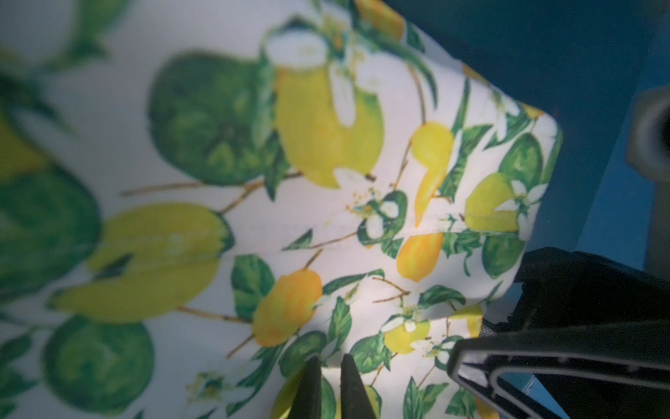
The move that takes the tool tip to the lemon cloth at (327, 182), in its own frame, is 0.0cm to the left, 6.8cm up and 0.2cm back.
